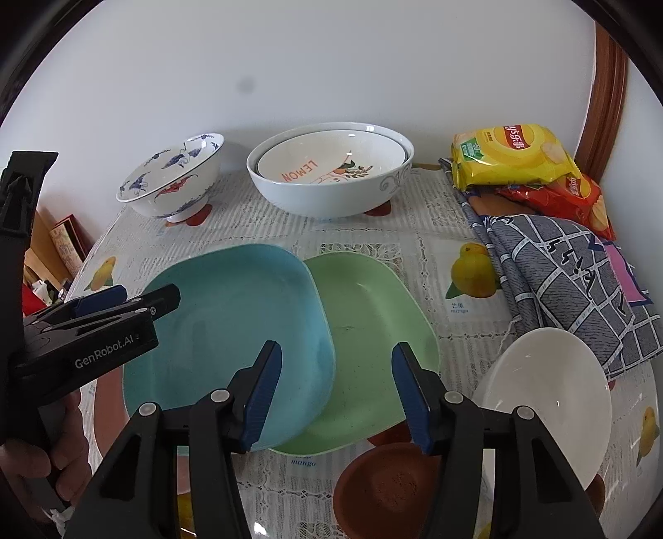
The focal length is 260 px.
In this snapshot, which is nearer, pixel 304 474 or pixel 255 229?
pixel 304 474

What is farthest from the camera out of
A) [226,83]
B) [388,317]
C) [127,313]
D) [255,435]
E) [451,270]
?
[226,83]

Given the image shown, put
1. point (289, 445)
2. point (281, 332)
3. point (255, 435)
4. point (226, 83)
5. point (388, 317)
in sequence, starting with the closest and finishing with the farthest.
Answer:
1. point (255, 435)
2. point (289, 445)
3. point (281, 332)
4. point (388, 317)
5. point (226, 83)

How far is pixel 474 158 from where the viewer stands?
0.261 meters

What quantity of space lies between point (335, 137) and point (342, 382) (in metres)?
0.325

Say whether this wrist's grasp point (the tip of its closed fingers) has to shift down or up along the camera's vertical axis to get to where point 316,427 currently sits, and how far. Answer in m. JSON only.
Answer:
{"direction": "down", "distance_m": 0.058}

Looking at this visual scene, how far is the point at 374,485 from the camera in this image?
0.121m

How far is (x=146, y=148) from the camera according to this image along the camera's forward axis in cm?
34.0

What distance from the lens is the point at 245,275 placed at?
186 millimetres

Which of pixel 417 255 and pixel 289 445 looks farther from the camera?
pixel 417 255

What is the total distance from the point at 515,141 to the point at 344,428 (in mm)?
377

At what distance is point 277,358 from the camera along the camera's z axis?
105 millimetres

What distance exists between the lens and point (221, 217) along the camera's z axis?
0.309 meters

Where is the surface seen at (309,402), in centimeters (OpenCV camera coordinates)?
(-1.5, 6.3, 12.3)

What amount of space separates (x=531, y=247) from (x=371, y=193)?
0.515 ft

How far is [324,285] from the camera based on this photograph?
217 mm

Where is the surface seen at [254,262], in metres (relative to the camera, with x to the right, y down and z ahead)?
(-0.062, -0.015, 0.184)

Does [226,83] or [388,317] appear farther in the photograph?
[226,83]

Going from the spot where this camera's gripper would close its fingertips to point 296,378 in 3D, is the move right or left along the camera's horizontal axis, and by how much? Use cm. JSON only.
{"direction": "left", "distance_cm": 2.5}

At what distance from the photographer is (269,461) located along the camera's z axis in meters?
0.142

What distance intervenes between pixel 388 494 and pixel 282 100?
18.62 inches

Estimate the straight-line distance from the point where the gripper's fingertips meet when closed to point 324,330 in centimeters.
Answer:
1.7

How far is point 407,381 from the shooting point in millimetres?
89

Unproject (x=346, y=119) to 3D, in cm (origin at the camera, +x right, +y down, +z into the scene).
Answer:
(1.5, -25.4, 34.0)

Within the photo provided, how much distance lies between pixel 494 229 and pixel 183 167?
0.461m

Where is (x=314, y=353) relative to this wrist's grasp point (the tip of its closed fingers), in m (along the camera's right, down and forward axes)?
(-0.014, 0.004, 0.015)

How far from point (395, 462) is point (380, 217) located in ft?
0.803
